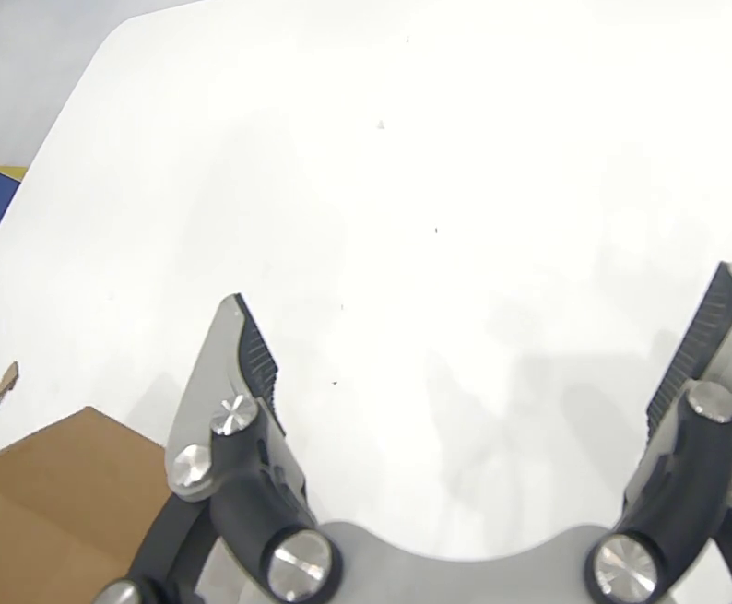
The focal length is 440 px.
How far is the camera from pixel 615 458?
0.186 metres

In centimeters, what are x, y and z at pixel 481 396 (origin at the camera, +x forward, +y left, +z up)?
(22.8, -6.3, -5.0)

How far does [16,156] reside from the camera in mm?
2401

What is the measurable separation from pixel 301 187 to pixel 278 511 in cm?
30.1

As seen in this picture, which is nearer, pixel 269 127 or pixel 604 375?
pixel 604 375

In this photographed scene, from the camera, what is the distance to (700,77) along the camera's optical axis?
0.685 feet

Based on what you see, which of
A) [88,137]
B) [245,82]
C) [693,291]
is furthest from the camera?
[88,137]

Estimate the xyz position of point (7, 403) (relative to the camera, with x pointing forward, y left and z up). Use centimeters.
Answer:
(45.8, 32.5, -9.3)

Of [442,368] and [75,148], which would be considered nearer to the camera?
[442,368]

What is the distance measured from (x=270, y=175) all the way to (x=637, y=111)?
0.272 meters

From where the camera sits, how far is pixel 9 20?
3554mm

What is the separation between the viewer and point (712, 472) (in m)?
0.060

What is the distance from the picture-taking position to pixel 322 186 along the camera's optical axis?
0.335 meters

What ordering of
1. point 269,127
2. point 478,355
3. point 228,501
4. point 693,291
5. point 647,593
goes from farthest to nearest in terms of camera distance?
point 269,127
point 478,355
point 693,291
point 228,501
point 647,593

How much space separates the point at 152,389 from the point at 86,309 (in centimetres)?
13.6

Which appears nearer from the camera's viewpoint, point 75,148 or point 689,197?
point 689,197

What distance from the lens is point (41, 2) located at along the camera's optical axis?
3302mm

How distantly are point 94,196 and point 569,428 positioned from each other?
1.677 ft

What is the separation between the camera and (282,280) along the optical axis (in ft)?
1.069

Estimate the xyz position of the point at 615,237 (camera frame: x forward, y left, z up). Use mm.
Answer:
(212, -133, 33)

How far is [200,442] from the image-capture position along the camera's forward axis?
88 mm

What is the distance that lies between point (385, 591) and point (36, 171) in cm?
70.9
